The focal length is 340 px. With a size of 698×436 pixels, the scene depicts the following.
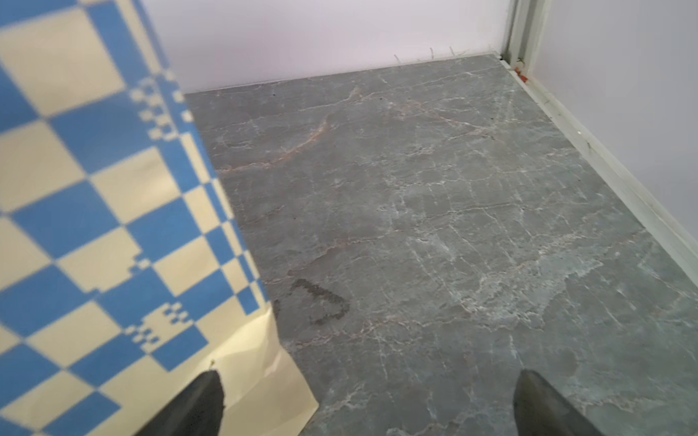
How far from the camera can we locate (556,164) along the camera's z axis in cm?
27.6

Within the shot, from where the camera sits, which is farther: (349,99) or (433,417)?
(349,99)

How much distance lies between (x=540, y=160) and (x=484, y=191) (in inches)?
2.45

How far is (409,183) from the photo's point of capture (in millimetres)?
281

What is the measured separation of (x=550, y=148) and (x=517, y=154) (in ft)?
0.099

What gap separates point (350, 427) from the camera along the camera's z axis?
0.576ft

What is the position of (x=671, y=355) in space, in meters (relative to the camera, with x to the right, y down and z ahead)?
(0.170, 0.067, 0.176)

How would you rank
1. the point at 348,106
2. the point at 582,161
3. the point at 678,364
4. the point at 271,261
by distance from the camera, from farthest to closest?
1. the point at 348,106
2. the point at 582,161
3. the point at 271,261
4. the point at 678,364

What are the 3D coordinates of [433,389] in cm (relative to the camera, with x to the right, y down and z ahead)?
(4.4, 8.2, 18.1)

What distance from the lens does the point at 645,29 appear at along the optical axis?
0.890 ft

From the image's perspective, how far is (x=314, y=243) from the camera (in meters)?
0.252

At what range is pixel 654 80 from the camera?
0.888ft

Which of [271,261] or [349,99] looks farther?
[349,99]

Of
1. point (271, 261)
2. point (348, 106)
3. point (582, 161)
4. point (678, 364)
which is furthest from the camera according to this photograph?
point (348, 106)

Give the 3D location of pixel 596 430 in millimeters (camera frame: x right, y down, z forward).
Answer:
(52, 42, 72)

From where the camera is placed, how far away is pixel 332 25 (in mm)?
418

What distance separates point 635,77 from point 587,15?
0.287ft

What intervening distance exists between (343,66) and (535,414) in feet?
1.448

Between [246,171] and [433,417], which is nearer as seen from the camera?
[433,417]

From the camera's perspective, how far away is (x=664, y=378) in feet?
0.557

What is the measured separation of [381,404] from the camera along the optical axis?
0.591 feet

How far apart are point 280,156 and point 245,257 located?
23.3 cm

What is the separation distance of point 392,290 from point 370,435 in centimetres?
7.6
